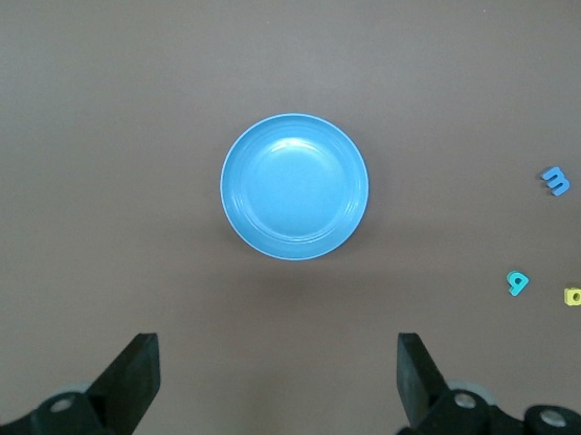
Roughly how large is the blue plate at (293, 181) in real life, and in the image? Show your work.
Actual span ~ 19.7 cm
Opposite edges: (294, 113), (294, 259)
Span in pixels = 259 - 113 = 146 px
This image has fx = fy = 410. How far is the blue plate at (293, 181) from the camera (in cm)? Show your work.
Distance from the camera = focal length * actual span / span in pixels = 410 * 19.7 / 146 = 55.3 cm
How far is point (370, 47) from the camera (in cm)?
54.1
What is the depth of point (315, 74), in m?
0.547
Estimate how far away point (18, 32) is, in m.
0.553
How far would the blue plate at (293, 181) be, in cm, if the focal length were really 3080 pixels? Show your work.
Distance from the camera = focal length * actual span / span in pixels = 3080 * 19.7 / 146 = 415.6 cm
